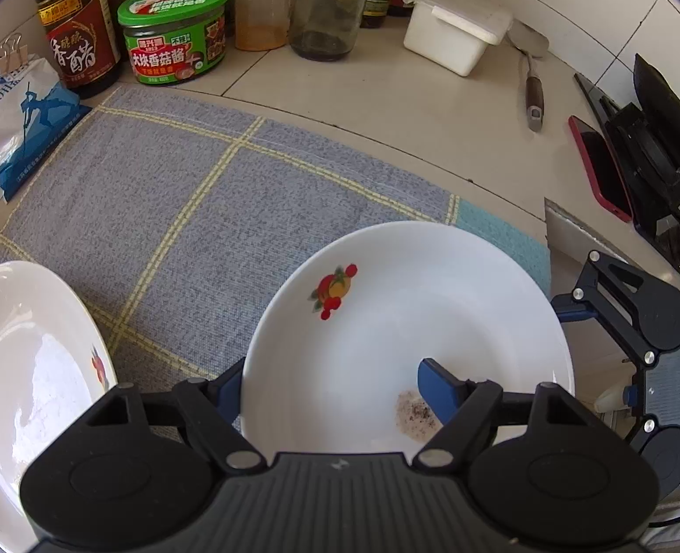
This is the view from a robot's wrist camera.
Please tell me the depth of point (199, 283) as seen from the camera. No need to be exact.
17 cm.
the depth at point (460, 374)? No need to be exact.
17 cm.
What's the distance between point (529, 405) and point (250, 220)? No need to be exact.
17 cm.
